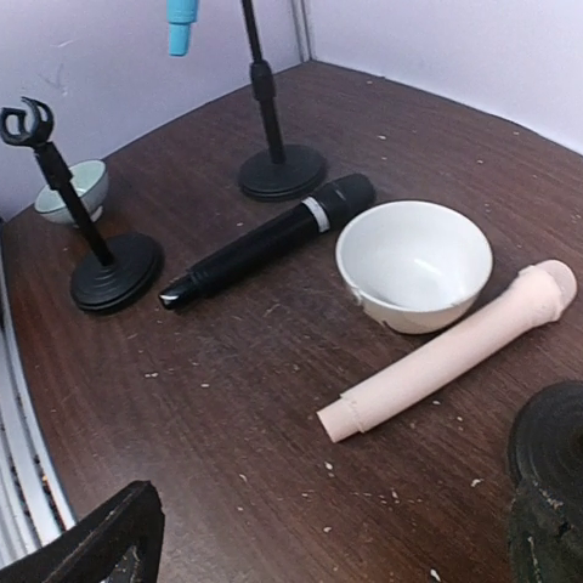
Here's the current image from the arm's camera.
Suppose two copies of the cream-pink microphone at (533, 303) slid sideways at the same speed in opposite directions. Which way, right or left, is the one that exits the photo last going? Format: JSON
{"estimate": "left"}

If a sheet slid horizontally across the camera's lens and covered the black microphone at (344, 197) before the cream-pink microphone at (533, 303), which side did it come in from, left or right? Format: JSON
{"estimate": "left"}

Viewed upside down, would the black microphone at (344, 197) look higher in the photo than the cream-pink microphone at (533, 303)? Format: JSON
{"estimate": "no"}

